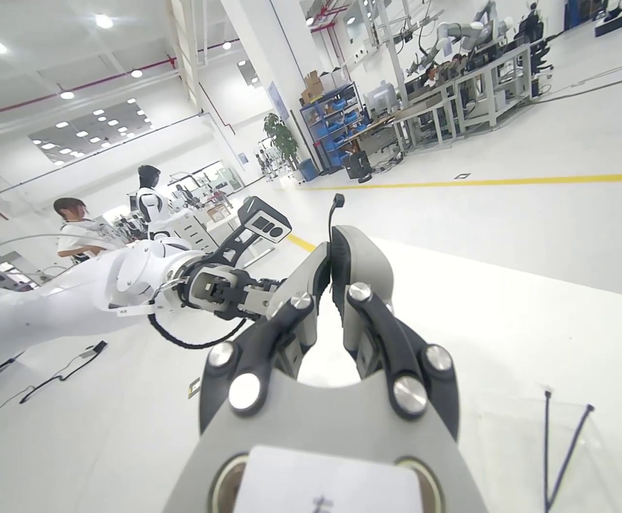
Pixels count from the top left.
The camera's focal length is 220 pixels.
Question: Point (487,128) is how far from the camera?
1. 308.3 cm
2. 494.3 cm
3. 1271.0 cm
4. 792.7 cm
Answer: 1.

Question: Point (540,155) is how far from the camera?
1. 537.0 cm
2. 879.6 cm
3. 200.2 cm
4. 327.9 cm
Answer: 3.

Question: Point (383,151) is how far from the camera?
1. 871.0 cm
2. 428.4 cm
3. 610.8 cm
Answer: 2.

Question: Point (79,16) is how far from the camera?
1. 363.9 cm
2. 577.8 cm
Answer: 1.

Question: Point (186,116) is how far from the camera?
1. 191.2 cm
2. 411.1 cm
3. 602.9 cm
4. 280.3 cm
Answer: 3.

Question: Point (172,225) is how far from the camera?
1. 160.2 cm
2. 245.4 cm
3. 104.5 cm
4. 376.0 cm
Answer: 2.

